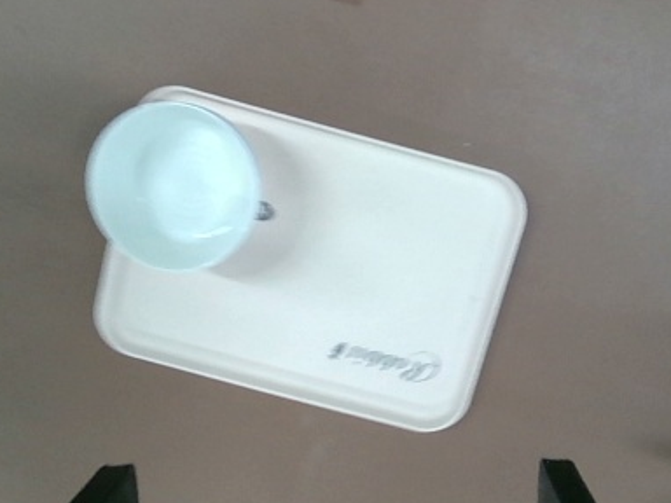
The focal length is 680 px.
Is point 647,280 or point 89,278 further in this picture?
point 89,278

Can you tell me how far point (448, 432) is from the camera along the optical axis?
0.56 m

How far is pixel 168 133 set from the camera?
1.643ft

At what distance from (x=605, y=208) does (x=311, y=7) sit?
0.887 ft

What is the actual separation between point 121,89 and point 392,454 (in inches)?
14.34

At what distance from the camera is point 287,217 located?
53.2 cm

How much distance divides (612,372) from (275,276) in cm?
28.3

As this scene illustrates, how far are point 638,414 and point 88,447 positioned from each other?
46.1cm

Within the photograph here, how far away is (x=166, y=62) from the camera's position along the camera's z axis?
51.4cm

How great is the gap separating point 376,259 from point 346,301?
42mm

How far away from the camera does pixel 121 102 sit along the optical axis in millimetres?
524

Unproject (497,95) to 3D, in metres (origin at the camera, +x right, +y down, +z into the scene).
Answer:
(0.122, -0.118, 0.497)

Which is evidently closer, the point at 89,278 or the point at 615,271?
the point at 615,271

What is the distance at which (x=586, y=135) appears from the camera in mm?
498

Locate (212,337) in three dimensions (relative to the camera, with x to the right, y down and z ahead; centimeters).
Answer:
(-9.9, 6.9, 56.1)

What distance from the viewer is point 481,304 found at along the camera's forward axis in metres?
0.53

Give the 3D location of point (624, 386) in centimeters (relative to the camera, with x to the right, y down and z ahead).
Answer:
(23.6, 11.1, 54.1)

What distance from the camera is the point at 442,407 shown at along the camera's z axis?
0.56m

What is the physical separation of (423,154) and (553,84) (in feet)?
0.36

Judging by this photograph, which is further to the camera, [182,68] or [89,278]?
[89,278]

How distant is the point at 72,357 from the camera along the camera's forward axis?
0.58 meters
